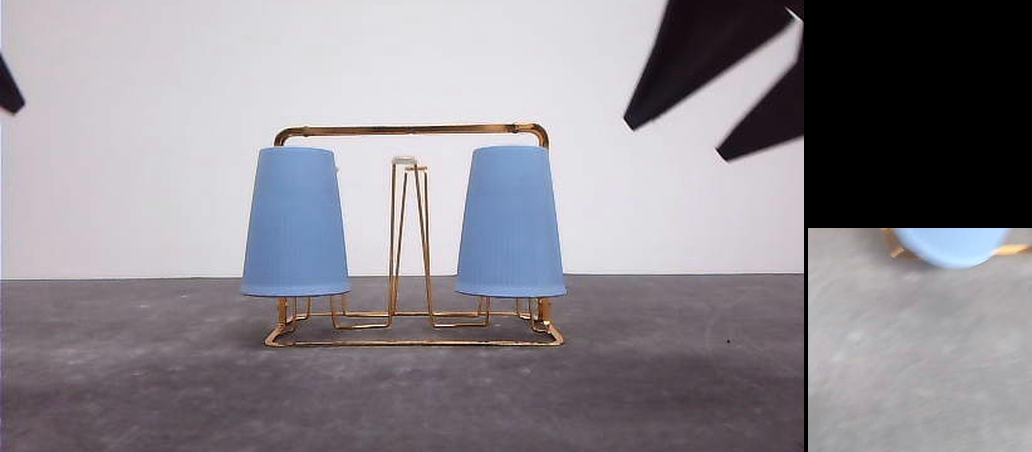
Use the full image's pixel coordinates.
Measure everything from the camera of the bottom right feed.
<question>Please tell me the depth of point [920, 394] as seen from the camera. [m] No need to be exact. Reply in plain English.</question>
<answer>The depth is 0.30 m.</answer>
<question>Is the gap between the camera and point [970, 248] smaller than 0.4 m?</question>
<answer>Yes</answer>
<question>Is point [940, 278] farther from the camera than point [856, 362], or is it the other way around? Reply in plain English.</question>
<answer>I think point [940, 278].</answer>
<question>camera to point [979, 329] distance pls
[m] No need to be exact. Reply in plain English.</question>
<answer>Roughly 0.34 m.</answer>
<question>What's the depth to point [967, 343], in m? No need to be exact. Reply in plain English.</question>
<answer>It's about 0.33 m away.</answer>
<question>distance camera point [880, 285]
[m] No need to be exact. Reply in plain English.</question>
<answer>0.32 m.</answer>
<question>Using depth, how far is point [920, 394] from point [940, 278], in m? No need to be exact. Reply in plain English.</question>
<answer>About 0.10 m apart.</answer>
